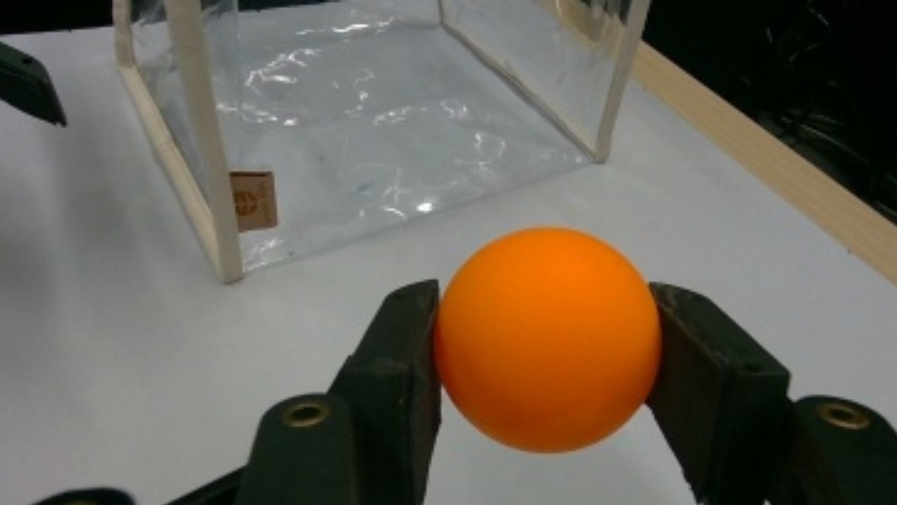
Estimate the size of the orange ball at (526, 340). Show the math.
Real size: about 3.6 cm
Edge pixels: (435, 340), (660, 340)
Size in pixels = 660 - 435 = 225 px
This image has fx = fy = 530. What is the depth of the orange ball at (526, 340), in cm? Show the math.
Depth = focal length * real size / size in pixels = 530 * 3.6 / 225 = 8.5 cm
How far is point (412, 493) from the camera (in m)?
0.07
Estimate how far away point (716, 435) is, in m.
0.07
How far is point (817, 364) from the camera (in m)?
0.28
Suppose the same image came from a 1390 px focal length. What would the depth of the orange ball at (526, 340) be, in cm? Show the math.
Depth = focal length * real size / size in pixels = 1390 * 3.6 / 225 = 22.2 cm
